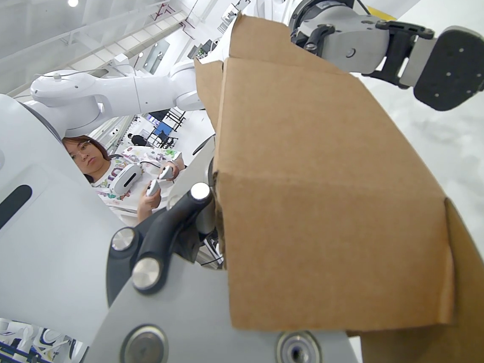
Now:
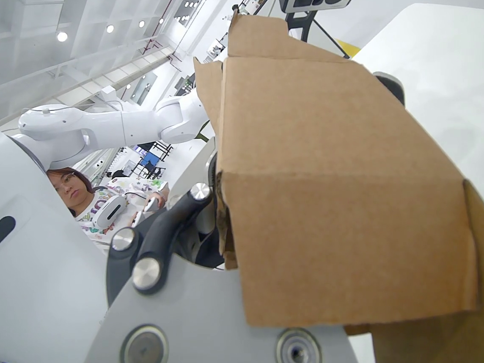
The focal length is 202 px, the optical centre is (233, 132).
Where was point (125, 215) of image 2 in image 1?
[141, 183]
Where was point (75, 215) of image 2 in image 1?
[92, 181]
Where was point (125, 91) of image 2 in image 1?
[138, 60]
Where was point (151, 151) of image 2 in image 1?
[164, 121]
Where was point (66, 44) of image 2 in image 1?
[77, 9]
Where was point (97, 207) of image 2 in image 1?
[113, 175]
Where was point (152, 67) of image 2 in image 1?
[164, 34]
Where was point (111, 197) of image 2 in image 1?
[126, 166]
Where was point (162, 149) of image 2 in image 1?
[175, 120]
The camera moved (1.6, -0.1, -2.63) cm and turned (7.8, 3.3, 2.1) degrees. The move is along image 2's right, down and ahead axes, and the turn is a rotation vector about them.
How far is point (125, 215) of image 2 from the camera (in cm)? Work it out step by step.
Match in image 1: (141, 183)
Lens distortion: small
With the camera's turn undone = (141, 183) rotated by (-7.8, -3.3, -2.1) degrees = (124, 219)
Shift in y = 219 - 215 = 4 px, too small to triangulate
Estimated depth ≈ 85.9 cm
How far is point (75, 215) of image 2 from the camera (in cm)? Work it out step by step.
Match in image 1: (92, 181)
Lens distortion: too large to triangulate
Estimated depth ≈ 83.3 cm
